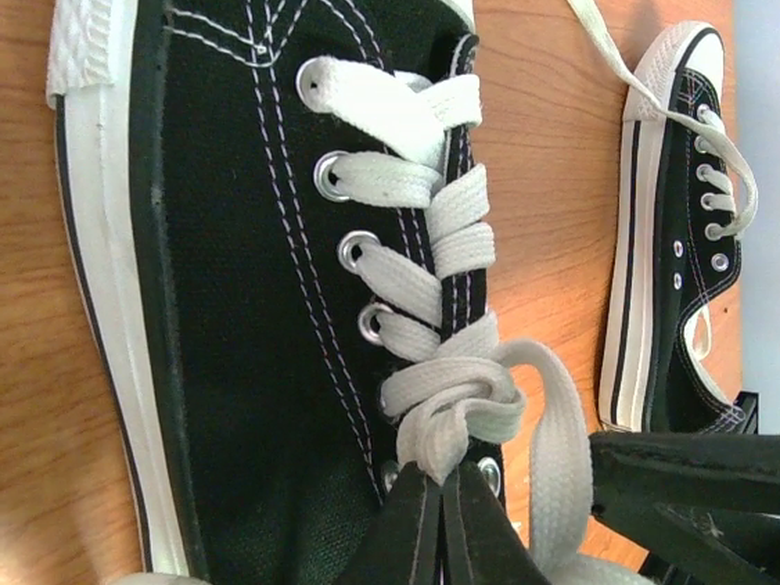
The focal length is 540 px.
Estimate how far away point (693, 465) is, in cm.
8.1
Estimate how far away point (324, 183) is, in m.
0.105
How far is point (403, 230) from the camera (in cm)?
10.9
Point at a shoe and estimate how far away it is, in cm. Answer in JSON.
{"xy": [275, 186], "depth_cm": 10.1}
